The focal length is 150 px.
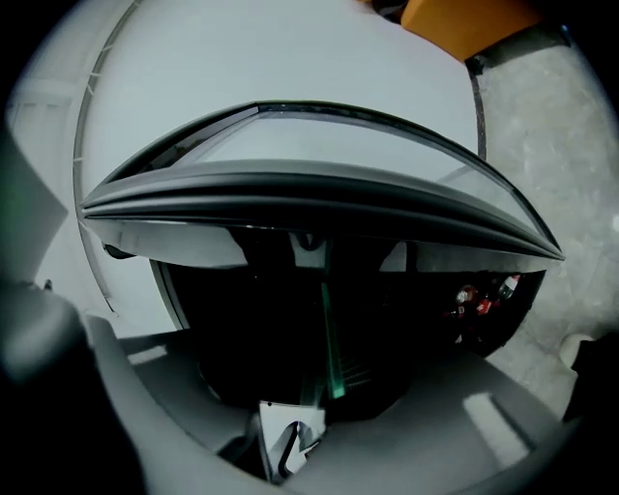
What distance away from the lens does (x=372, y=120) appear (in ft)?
0.77

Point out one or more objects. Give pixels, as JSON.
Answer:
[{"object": "open door", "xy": [319, 194]}]
